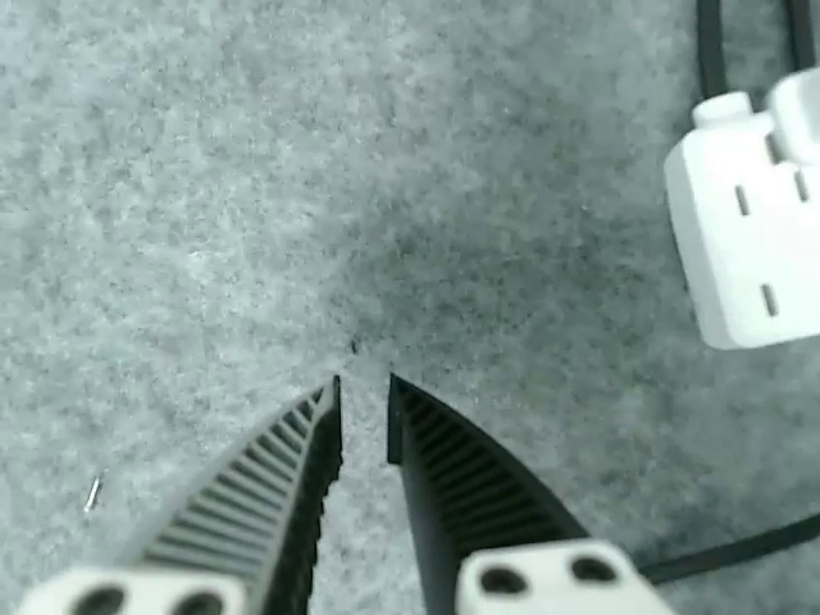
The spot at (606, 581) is 77 mm above the floor.
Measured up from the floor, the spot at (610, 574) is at 77 mm.
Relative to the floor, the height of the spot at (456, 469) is 56 mm.
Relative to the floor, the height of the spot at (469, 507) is 64 mm.
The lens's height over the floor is 151 mm.
